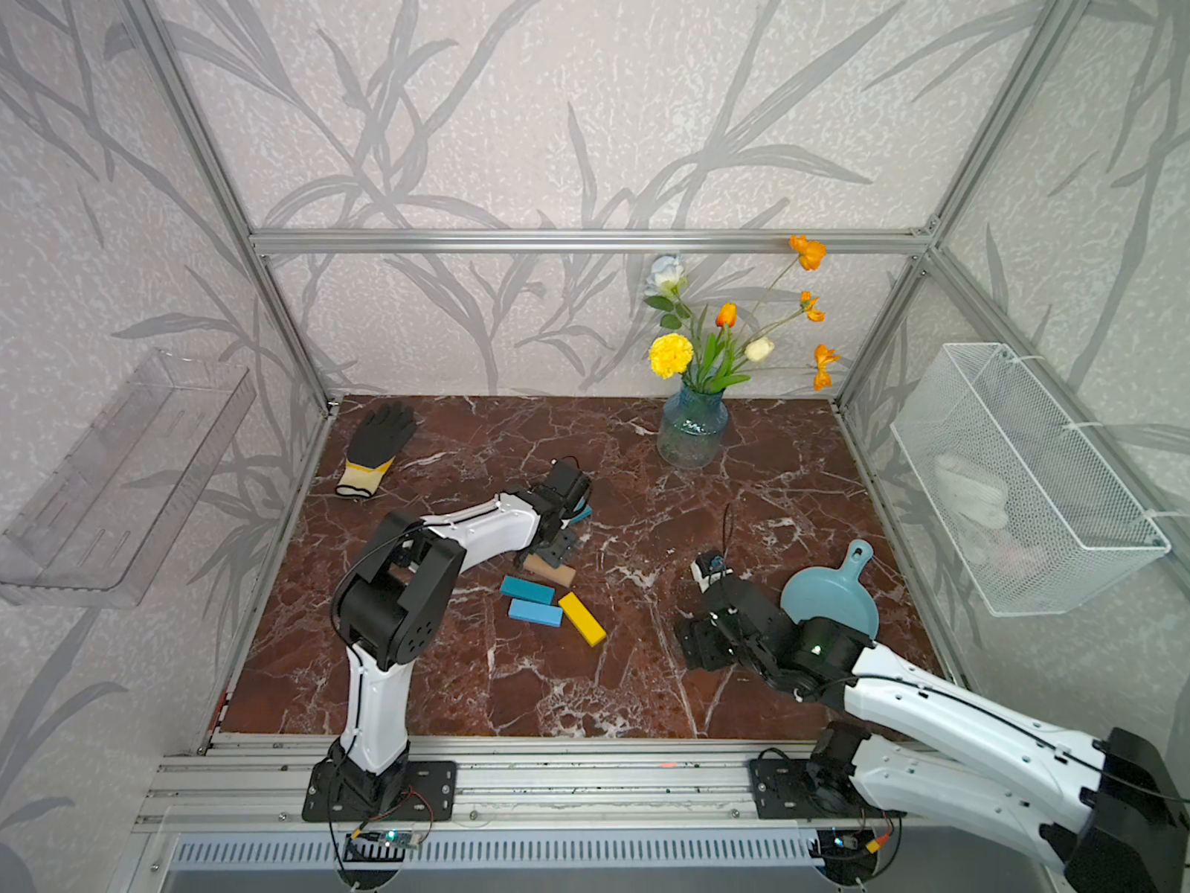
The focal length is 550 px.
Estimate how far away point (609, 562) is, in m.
0.979
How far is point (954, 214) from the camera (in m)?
0.911
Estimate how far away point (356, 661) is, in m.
0.559
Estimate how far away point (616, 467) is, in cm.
112.0
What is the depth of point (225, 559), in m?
0.930
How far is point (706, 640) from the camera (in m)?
0.720
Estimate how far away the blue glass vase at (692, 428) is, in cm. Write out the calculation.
Actual size: about 11.2 cm
Edge pixels: (662, 422), (721, 435)
Size in pixels = sqrt((721 - 662)^2 + (435 - 422)^2) = 60 px
Distance from the camera = focal length * actual size / size in pixels = 550 * 11.2 / 60 = 102.7 cm
